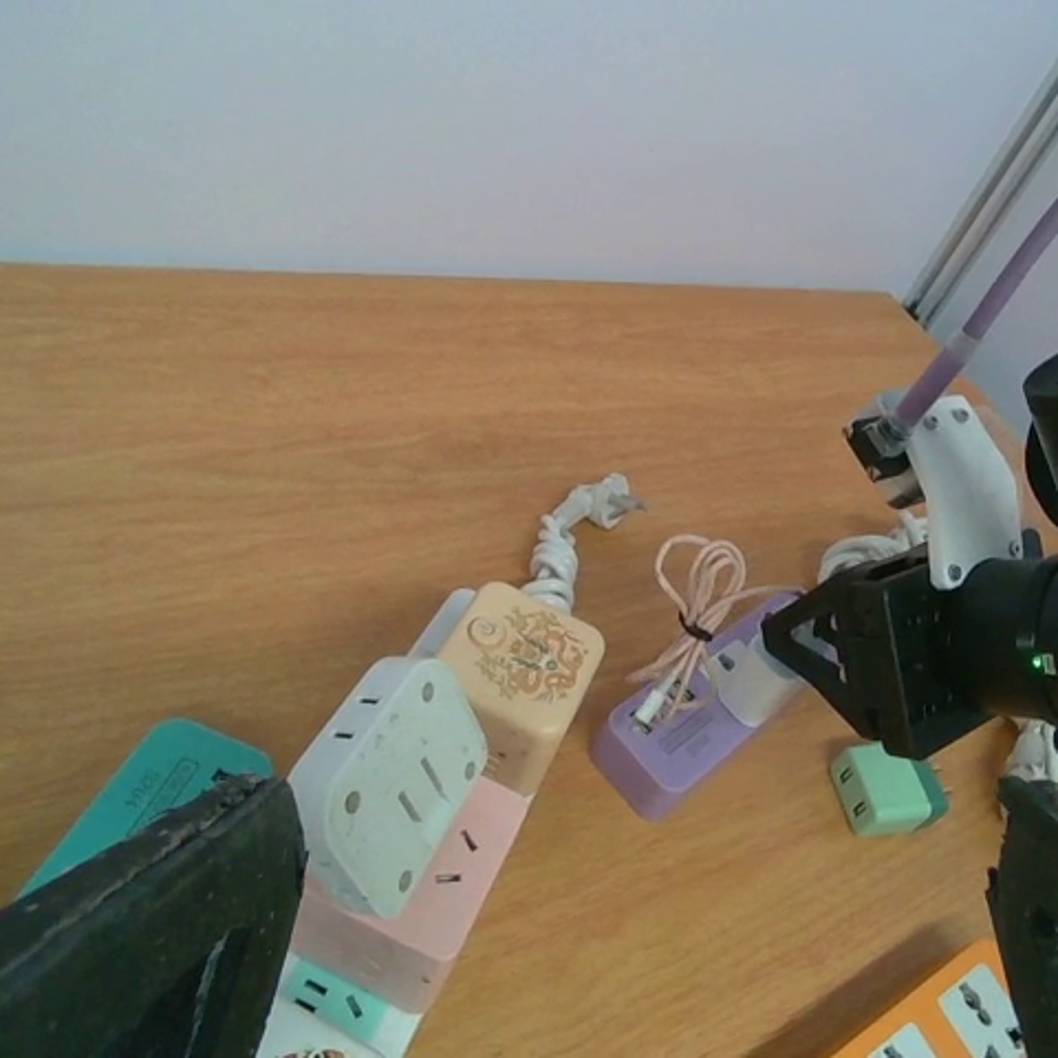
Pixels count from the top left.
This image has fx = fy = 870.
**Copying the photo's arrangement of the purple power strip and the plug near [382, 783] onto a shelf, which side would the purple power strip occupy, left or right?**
Right

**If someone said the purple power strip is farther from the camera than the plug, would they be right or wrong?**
Right

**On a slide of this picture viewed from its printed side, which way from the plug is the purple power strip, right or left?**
Right

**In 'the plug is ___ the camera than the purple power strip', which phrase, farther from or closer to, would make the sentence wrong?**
Farther from

